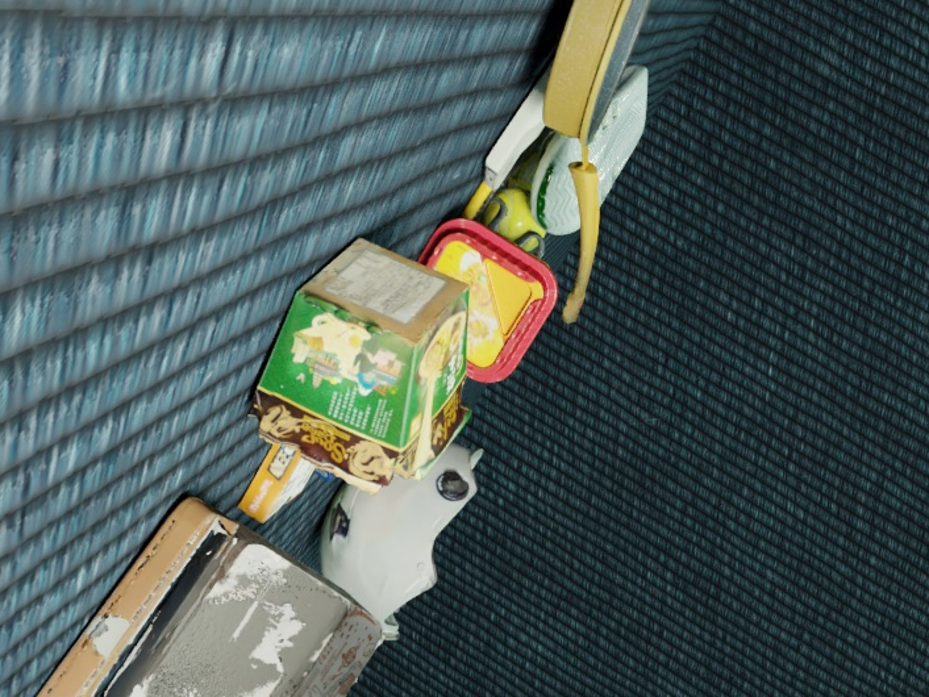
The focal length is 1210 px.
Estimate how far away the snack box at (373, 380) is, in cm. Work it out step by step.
Opposite edges: (425, 266), (333, 474)
Actual size across the line of sight ≈ 13.7 cm
Size in the image = sqrt((425 - 333)^2 + (474 - 266)^2) = 227 px
Depth = focal length * actual size / size in the image = 1210 * 13.7 / 227 = 73.0 cm
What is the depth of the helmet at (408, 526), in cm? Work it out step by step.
Opposite edges: (471, 449), (385, 640)
Actual size across the line of sight ≈ 25.3 cm
Size in the image = sqrt((471 - 385)^2 + (640 - 449)^2) = 209 px
Depth = focal length * actual size / size in the image = 1210 * 25.3 / 209 = 146.5 cm
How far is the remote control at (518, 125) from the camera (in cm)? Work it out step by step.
Opposite edges: (549, 74), (483, 173)
Actual size across the line of sight ≈ 10.2 cm
Size in the image = sqrt((549 - 483)^2 + (173 - 74)^2) = 119 px
Depth = focal length * actual size / size in the image = 1210 * 10.2 / 119 = 103.7 cm
